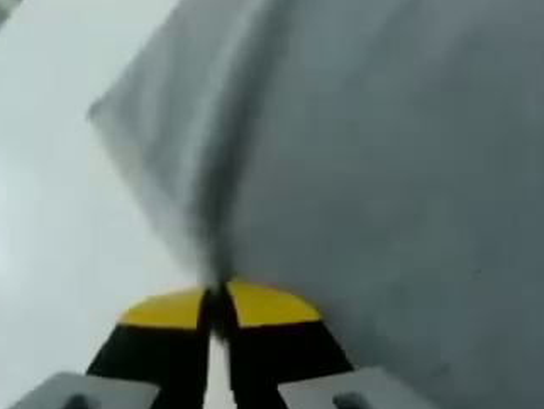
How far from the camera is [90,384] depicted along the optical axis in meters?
0.063

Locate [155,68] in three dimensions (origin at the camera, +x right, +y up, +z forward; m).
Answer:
(-0.070, 0.081, 0.198)

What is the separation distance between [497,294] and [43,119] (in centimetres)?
34.9

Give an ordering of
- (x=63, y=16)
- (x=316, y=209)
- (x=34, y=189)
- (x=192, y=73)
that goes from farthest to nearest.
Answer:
(x=63, y=16), (x=34, y=189), (x=192, y=73), (x=316, y=209)

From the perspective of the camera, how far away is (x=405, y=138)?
123mm

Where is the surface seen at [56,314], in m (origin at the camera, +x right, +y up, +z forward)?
(-0.120, -0.070, 0.176)

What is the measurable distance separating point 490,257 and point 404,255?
30 mm

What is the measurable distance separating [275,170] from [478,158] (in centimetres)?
7.8

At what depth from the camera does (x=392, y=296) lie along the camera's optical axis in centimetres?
11.0

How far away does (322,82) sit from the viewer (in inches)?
5.68

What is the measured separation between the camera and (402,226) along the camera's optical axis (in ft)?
0.378

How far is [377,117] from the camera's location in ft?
0.427

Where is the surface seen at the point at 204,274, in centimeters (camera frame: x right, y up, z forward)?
(-2.5, -2.7, 13.7)

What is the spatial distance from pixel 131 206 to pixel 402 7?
6.52 inches

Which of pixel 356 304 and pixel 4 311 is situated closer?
pixel 356 304

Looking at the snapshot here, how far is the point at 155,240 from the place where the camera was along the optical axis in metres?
0.163

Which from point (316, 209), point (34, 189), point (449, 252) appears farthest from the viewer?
point (34, 189)

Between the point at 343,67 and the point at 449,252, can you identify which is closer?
the point at 449,252

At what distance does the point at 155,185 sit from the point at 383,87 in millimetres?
113

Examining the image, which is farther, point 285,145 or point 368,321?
point 285,145

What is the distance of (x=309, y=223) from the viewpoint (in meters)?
0.130

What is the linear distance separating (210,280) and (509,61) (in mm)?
143

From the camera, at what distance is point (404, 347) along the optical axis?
0.340 feet
